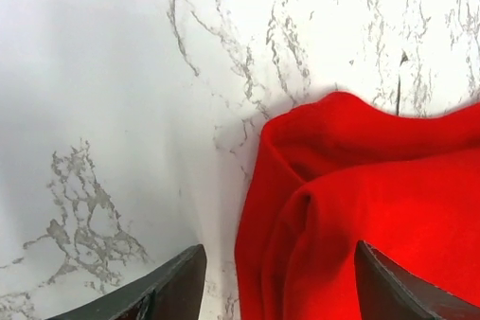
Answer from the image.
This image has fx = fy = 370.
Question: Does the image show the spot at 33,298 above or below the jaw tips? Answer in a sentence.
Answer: In the image, the spot at 33,298 is below the jaw tips.

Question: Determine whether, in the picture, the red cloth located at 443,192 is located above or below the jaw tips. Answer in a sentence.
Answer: The red cloth located at 443,192 appears above the jaw tips in the picture.

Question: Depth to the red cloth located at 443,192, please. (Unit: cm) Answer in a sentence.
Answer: From where the picture was taken, the red cloth located at 443,192 is about 19.2 centimeters away.

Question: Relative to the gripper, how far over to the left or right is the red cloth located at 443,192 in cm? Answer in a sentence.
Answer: To be in line with the red cloth located at 443,192, the fingertips should slide 8.6 centimeters to the right.

